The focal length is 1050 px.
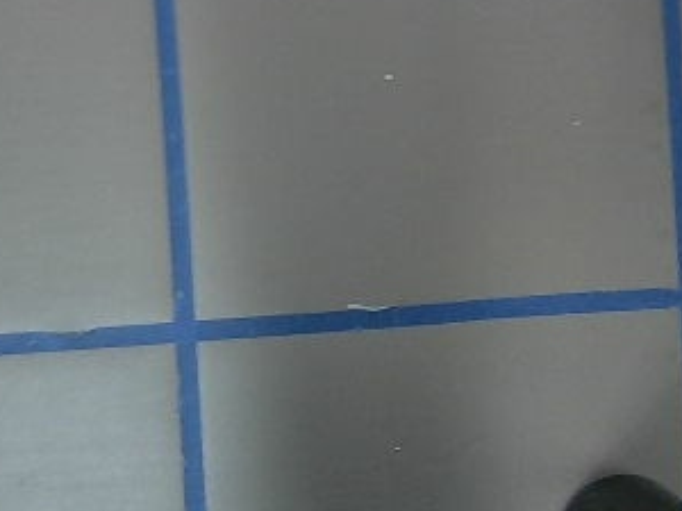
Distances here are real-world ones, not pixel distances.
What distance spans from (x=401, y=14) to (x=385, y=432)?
198mm

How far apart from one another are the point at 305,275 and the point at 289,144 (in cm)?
6.3

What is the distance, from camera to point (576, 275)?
1.662 feet

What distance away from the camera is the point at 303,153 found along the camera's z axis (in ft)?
1.619

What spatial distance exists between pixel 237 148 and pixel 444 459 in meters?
0.177

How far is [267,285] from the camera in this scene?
19.57 inches

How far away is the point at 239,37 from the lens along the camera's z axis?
48.8cm

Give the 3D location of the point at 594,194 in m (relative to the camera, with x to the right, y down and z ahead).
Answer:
(0.122, -0.030, 0.504)

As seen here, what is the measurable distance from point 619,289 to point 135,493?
0.248 metres

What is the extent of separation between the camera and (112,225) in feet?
1.609

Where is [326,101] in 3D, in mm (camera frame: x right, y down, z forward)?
(-7, -73, 492)

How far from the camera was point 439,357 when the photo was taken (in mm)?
505

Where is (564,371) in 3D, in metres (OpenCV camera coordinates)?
(0.107, 0.055, 0.510)

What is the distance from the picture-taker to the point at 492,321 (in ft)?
1.659

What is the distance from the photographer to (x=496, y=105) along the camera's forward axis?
498 mm

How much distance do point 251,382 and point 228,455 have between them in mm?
35

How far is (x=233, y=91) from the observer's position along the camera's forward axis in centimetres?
48.9

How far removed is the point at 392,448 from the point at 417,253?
93 mm
